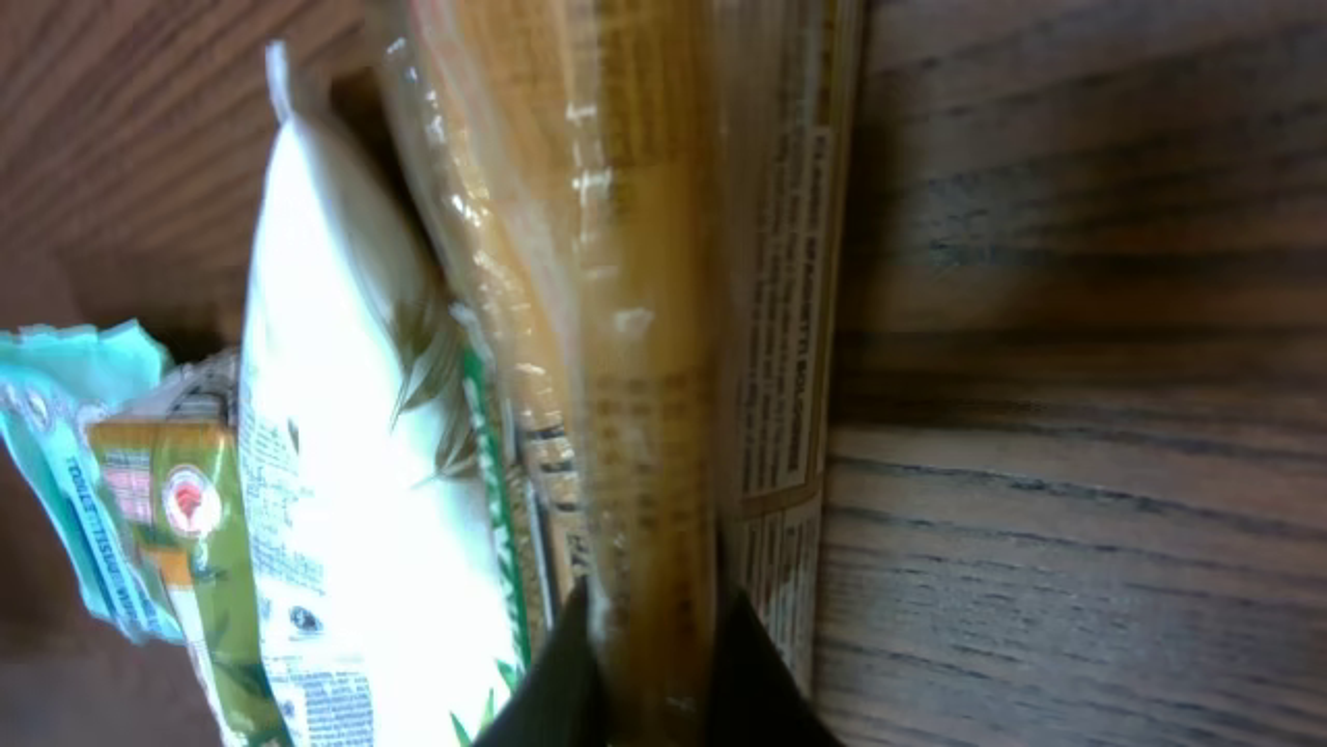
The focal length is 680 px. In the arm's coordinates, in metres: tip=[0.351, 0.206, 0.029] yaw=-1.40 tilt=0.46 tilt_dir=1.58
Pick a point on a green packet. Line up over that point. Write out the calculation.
Green packet: at (75, 370)
Spot straight below the gripper: (745, 494)
Gap right in the picture ~ -0.182 m
Gap up in the picture ~ 0.003 m
Picture right, in the arm's axes = (cos(yaw), sin(yaw)) = (cos(-1.40), sin(-1.40)) = (0.170, -0.985)
Picture up, in the arm's axes = (-sin(yaw), cos(yaw)) = (0.985, 0.170)
Move = gap right * picture right + gap up * picture up = -0.182 * (0.170, -0.985) + 0.003 * (0.985, 0.170) = (-0.028, 0.180) m
New position = tip + move = (0.351, 0.206) + (-0.028, 0.180) = (0.323, 0.386) m
Length of the move = sqrt((-0.028)**2 + 0.180**2) = 0.182 m
Already lined up (within 0.02 m)? 0.182 >= 0.02, so no
